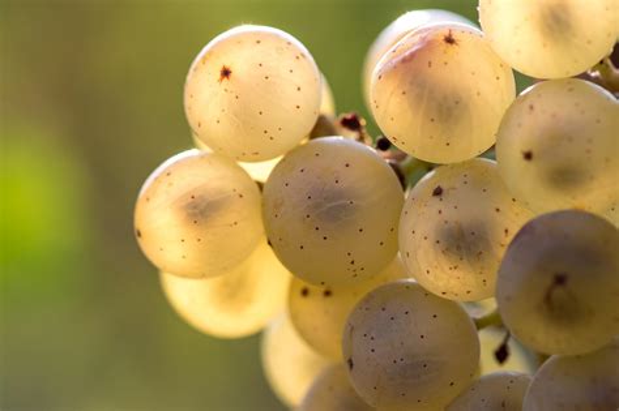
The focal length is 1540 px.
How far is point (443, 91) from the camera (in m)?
0.15
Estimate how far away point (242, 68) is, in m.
0.16
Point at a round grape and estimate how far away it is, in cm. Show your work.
Location: (333, 212)
Endpoints: (324, 137), (341, 283)
Size in the image = √((341 − 324)² + (283 − 137)²) = 147 px
Actual size ≈ 1.5 cm
Depth = focal length × actual size / size in the image = 1540 × 1.5 / 147 = 15.7 cm
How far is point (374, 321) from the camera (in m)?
0.15
